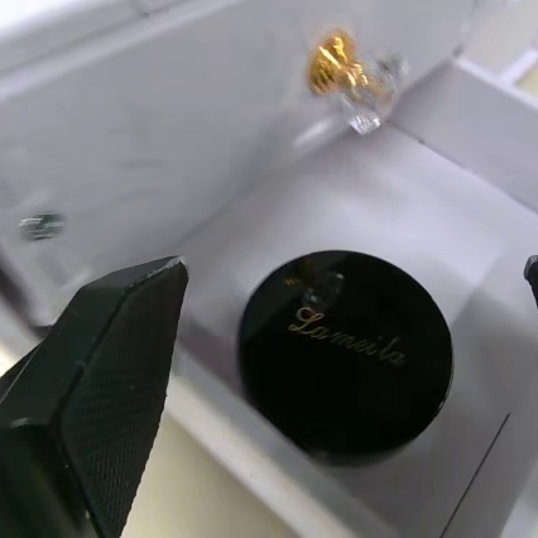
Planning a pinch grasp on the black round compact: how wide is it, in inches? Answer in a sentence.

The span of the black round compact from edge to edge is 1.6 inches.

